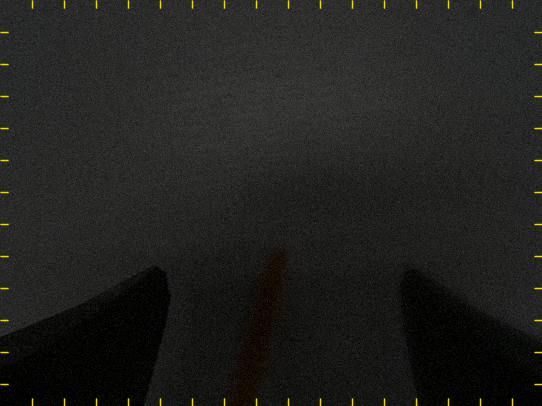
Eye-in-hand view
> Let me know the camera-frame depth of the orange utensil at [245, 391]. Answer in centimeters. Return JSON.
{"answer_cm": 17.7}
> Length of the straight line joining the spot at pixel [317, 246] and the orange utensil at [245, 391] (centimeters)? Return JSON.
{"answer_cm": 6.2}
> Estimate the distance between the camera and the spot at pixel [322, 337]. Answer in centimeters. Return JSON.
{"answer_cm": 17.4}
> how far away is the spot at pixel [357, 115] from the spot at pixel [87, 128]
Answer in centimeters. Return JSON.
{"answer_cm": 9.4}
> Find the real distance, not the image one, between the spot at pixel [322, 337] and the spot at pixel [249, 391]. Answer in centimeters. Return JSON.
{"answer_cm": 3.5}
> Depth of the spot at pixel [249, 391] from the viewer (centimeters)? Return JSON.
{"answer_cm": 17.7}
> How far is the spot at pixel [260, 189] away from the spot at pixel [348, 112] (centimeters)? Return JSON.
{"answer_cm": 4.1}
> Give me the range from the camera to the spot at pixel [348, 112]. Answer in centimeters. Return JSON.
{"answer_cm": 16.7}
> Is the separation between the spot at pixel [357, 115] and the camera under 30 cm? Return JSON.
{"answer": true}
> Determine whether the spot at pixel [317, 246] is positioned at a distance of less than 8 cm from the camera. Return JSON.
{"answer": false}
